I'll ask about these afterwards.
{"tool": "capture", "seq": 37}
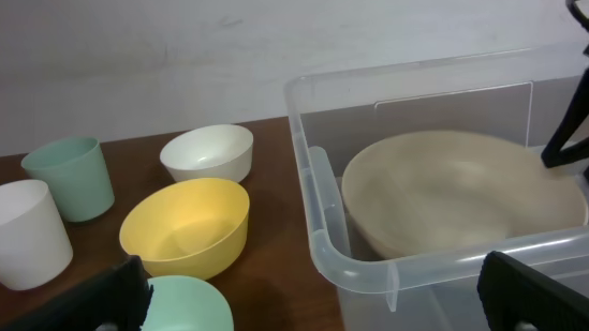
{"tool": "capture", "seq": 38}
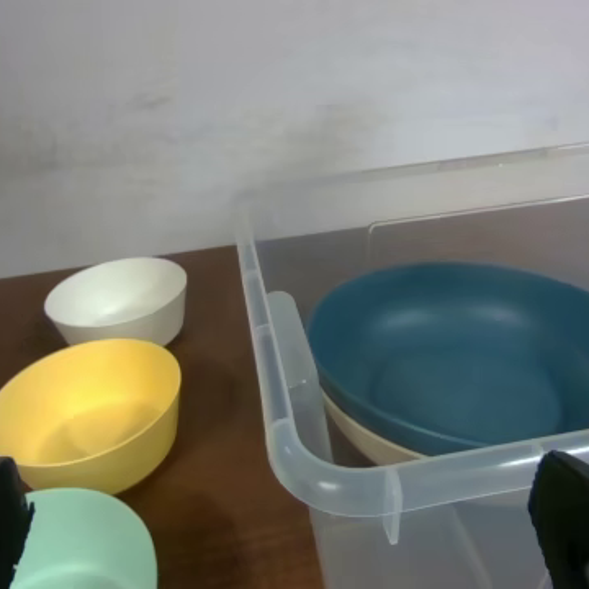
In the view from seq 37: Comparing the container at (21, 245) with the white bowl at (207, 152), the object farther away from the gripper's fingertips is the white bowl.
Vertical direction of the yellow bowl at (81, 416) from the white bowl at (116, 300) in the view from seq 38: down
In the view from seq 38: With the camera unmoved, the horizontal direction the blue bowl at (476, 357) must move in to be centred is left.
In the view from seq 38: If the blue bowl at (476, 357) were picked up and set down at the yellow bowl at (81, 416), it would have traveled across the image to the left.
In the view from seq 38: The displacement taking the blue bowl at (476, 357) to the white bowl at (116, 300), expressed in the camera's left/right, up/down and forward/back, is 0.289 m left, 0.038 m up and 0.137 m forward.
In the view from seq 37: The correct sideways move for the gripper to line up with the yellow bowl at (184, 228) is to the left.
